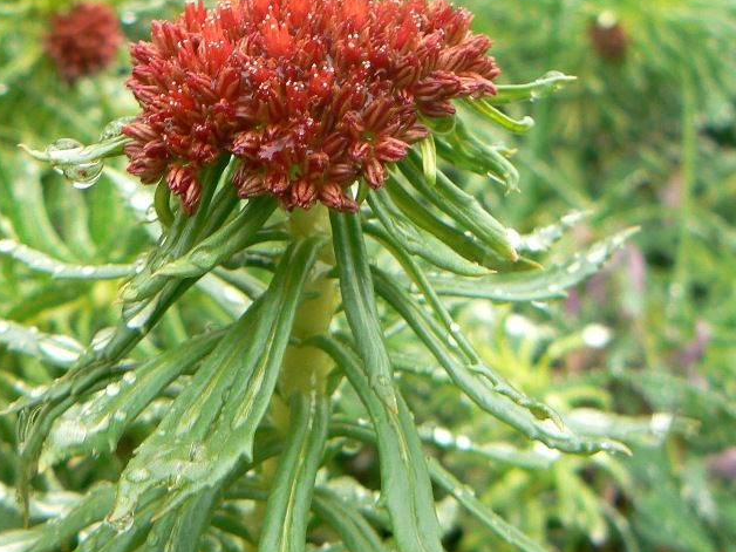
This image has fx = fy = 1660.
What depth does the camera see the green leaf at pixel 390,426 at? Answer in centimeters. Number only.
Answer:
25.9
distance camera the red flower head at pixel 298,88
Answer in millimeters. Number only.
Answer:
248
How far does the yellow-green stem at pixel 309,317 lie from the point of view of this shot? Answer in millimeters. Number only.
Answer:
283
